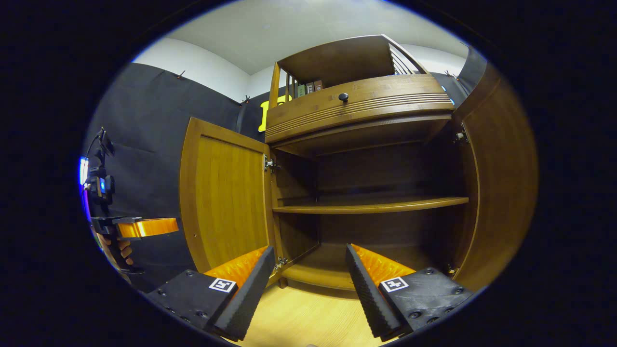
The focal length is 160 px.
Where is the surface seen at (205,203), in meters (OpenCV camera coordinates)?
(-0.222, 0.064, 0.272)

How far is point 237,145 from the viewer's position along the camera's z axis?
366 mm

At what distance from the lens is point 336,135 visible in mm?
424

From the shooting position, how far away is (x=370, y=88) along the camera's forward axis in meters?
0.329

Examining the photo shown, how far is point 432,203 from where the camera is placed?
25.2 centimetres

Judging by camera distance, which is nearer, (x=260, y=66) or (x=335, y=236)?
(x=335, y=236)

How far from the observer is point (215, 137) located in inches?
11.91

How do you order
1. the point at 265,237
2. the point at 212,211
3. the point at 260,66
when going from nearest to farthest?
the point at 212,211, the point at 265,237, the point at 260,66

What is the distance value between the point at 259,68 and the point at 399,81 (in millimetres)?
2528

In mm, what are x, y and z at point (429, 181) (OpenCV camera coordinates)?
(525, 23, 530)

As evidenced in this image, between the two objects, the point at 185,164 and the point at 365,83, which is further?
the point at 365,83

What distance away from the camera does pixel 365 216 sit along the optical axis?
668 millimetres

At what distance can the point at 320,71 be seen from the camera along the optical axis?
681mm

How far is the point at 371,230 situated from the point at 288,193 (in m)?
0.433

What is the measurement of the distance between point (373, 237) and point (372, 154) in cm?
44.5

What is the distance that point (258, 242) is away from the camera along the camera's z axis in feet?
1.302

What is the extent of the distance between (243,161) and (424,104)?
1.619 ft
